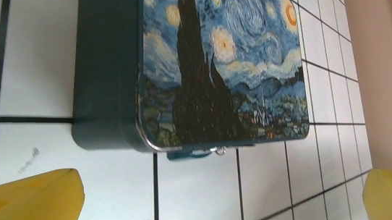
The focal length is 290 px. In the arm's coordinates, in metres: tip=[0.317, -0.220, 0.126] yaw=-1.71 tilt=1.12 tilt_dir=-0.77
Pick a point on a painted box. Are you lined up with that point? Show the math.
Painted box: at (220, 48)
Going straight down, the gripper lands at: (67, 181)
Gap right in the image: about 0.044 m
Gap up in the image: about 0.077 m
Image right, in the arm's axes = (cos(yaw), sin(yaw)) = (cos(-1.71), sin(-1.71)) = (-0.139, -0.990)
Image up, in the arm's axes = (-sin(yaw), cos(yaw)) = (0.990, -0.139)
Move = gap right * image right + gap up * image up = 0.044 * (-0.139, -0.990) + 0.077 * (0.990, -0.139) = (0.070, -0.054) m
Goal = tip + move = (0.317, -0.220) + (0.070, -0.054) = (0.387, -0.274) m
Distance to move = sqrt(0.070^2 + (-0.054)^2) = 0.088 m
Lined up (within 0.02 m)? 0.088 >= 0.02, so no
